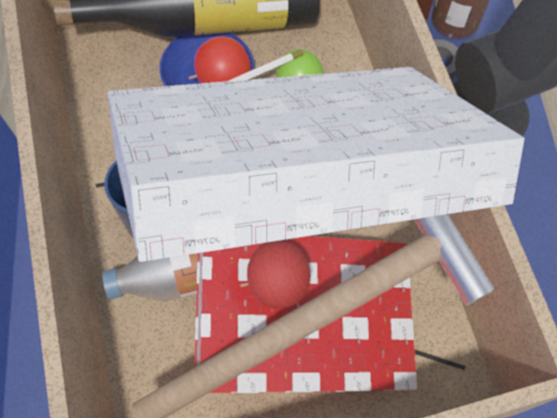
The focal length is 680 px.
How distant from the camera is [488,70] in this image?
26.24 inches

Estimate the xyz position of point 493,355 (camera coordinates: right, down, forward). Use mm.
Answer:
(213, 145, 666)

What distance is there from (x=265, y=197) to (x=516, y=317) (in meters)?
0.271

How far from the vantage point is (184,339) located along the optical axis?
713 millimetres

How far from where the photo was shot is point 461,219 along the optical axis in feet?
2.183

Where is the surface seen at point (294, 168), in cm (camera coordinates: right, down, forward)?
(1.1, -2.7, 46.1)

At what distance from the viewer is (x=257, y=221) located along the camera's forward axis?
0.471 m

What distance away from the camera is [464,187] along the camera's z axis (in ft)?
1.676

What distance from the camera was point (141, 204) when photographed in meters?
0.440

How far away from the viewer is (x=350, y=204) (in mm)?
488

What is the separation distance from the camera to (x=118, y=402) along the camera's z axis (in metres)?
0.689

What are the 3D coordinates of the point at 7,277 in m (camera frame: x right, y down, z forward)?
(-0.477, 0.120, 1.228)

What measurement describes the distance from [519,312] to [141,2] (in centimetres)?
51.9

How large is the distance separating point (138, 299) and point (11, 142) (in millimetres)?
709

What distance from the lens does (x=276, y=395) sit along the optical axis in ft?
2.262

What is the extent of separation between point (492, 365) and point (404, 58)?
1.086 ft
